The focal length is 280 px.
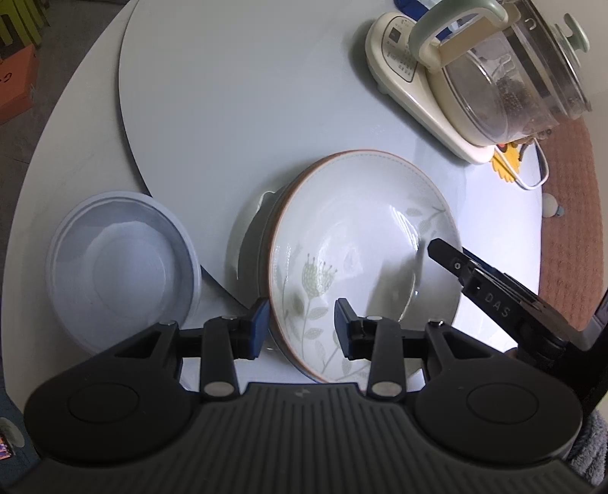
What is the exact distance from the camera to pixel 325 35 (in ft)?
0.90

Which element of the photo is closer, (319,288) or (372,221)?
(319,288)

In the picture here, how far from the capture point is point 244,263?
0.22m

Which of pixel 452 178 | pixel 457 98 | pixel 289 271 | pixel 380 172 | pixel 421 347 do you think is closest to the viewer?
pixel 421 347

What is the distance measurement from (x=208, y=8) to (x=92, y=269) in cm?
28.8

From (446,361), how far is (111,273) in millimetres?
235

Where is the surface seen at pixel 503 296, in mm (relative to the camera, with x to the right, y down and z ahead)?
(130, 38, 148)

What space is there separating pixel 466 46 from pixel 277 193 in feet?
0.83

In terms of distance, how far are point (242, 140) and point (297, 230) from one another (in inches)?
3.80

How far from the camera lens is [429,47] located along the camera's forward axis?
0.23m

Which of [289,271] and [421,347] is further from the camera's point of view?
[289,271]

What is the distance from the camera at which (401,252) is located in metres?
0.24

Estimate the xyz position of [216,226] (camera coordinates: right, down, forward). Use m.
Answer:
(-0.066, -0.009, 0.213)

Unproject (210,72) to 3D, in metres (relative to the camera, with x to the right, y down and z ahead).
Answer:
(-0.085, -0.152, 0.220)

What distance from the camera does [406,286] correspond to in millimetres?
244

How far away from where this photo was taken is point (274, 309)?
0.547 feet

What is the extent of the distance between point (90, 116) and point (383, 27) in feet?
1.09

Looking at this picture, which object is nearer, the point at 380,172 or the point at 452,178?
the point at 380,172

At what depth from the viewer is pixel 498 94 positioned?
0.705 ft

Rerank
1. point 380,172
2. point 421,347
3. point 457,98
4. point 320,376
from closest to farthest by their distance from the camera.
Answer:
point 421,347
point 320,376
point 380,172
point 457,98

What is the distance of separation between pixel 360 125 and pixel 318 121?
4.8cm

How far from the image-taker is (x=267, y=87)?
23.9 centimetres

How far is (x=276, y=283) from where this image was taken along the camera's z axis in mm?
176
